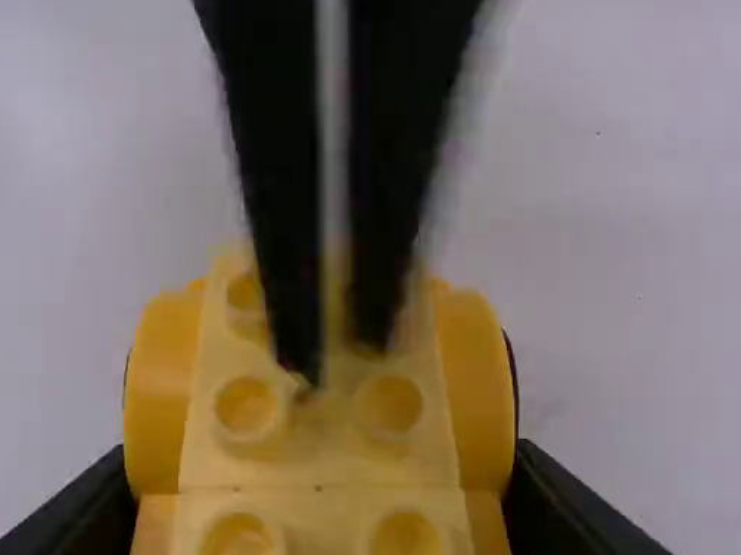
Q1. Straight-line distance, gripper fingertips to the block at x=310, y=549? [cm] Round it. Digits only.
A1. 3

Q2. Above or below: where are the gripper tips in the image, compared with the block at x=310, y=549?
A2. above

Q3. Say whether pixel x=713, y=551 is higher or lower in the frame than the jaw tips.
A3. lower

